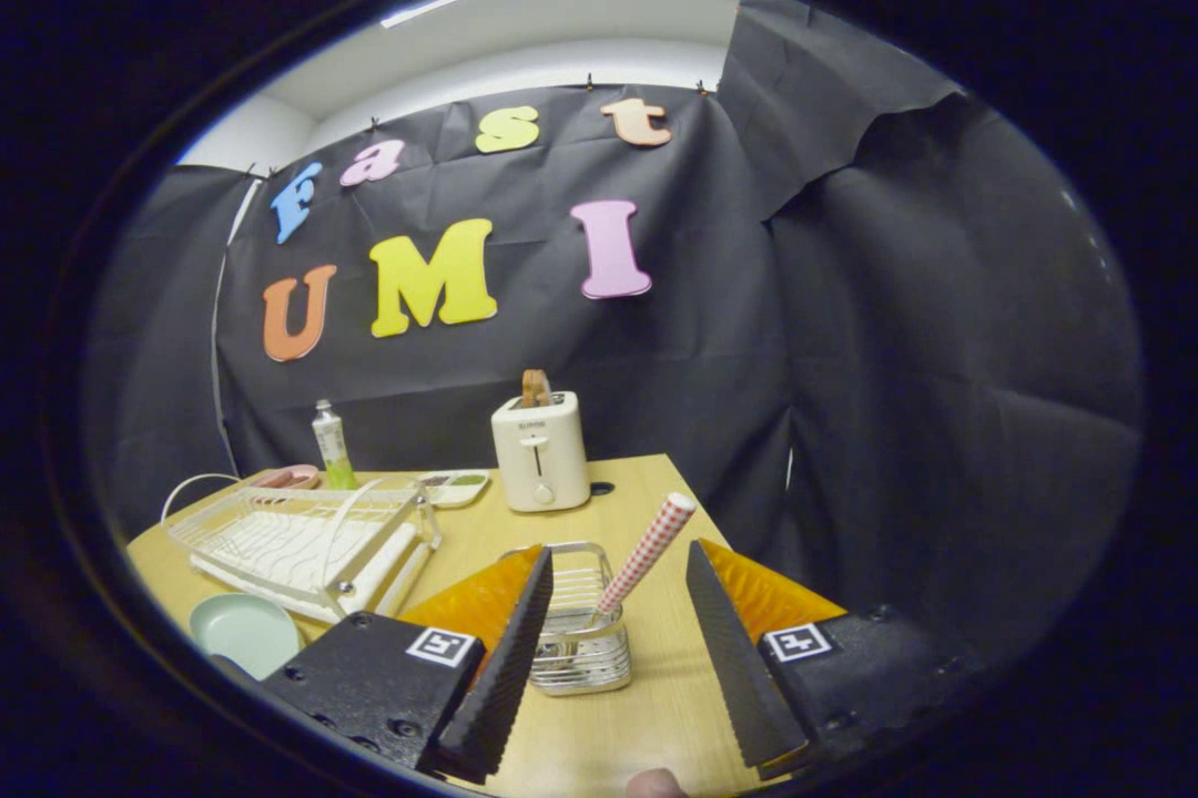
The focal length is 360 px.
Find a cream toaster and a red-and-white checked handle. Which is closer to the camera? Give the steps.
Cream toaster: pixel (538, 441), depth ≈ 45.6 cm
Red-and-white checked handle: pixel (632, 572), depth ≈ 14.6 cm
Depths: 14.6 < 45.6
Closer to the camera: red-and-white checked handle
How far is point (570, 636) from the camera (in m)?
0.159
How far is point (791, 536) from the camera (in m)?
0.857
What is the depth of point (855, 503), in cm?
57.1
